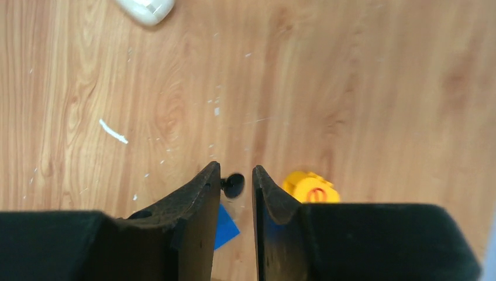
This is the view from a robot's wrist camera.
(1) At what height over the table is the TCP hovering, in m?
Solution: 0.134 m
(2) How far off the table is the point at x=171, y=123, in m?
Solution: 0.000 m
